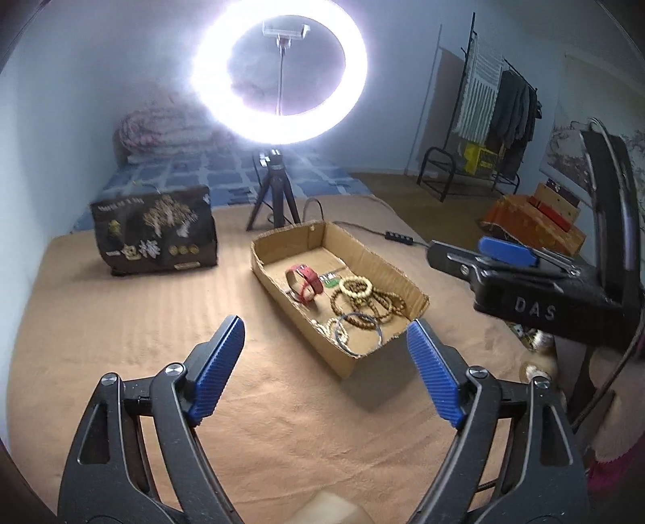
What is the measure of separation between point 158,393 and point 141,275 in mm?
409

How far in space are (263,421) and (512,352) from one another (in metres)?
0.438

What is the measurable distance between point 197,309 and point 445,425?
0.390m

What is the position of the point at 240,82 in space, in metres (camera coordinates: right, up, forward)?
(-0.125, 0.258, 0.294)

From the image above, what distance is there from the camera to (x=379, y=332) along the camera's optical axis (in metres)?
0.341

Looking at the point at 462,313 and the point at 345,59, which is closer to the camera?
the point at 345,59

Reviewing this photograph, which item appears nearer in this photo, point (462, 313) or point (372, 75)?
point (462, 313)

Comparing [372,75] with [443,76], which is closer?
[372,75]

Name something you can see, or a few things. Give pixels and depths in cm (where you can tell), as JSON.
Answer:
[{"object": "small green pendant", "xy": [331, 281], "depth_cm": 42.4}, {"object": "small tripod", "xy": [274, 202], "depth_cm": 42.7}, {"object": "thin metal bangle", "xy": [359, 335]}, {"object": "shallow cardboard box", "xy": [282, 296], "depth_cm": 31.8}, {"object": "red band", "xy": [305, 282]}, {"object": "lit ring light", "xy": [280, 73]}]

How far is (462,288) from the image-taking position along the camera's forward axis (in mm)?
467

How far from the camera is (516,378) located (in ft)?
0.963

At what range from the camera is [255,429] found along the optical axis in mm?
219

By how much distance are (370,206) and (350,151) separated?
131.0cm

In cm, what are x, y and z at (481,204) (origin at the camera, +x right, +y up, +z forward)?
(146.0, 45.5, 192.4)

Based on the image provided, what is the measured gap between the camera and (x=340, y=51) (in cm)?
29.1

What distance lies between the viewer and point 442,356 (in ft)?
0.282

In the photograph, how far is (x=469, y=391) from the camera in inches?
2.70

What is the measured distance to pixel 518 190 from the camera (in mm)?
2318
